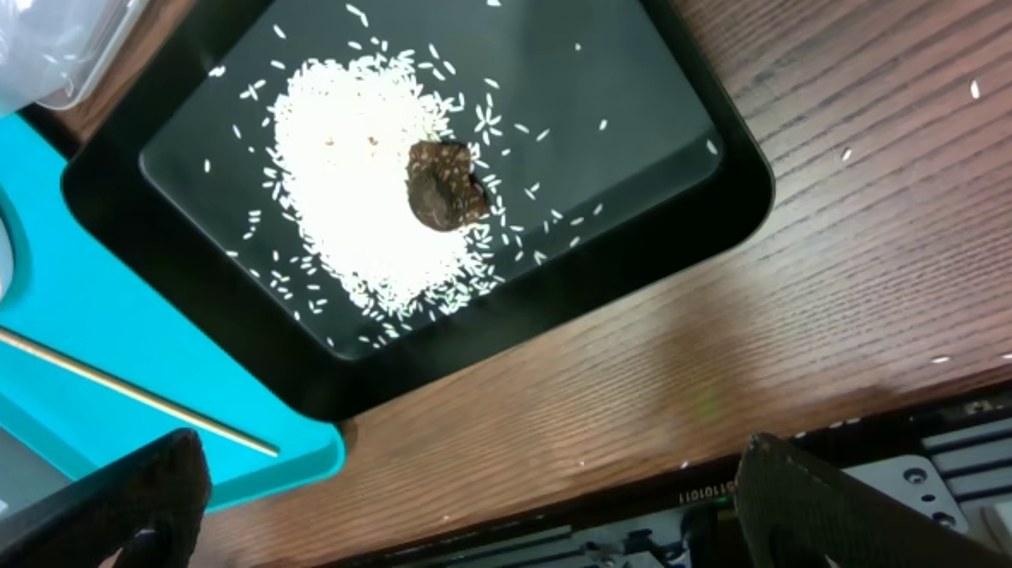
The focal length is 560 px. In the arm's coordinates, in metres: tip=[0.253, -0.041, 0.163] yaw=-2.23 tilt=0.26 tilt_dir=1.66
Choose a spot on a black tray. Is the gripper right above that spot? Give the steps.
Black tray: at (685, 199)
Spot straight below the gripper: (550, 114)
Offset right in the picture ≈ 0.061 m
Offset up in the picture ≈ -0.033 m
Picture right, in the arm's axes = (cos(yaw), sin(yaw)) = (cos(-2.23), sin(-2.23)) = (-0.612, -0.790)
Picture up, in the arm's axes = (-sin(yaw), cos(yaw)) = (0.790, -0.612)
Move = offset right * picture right + offset up * picture up = 0.061 * (-0.612, -0.790) + (-0.033) * (0.790, -0.612) = (-0.063, -0.028) m
Goal = tip + move = (0.253, -0.041) + (-0.063, -0.028) = (0.190, -0.069) m
Length of the move = sqrt((-0.063)^2 + (-0.028)^2) = 0.069 m
Lined up (within 0.02 m)? 0.069 >= 0.02, so no
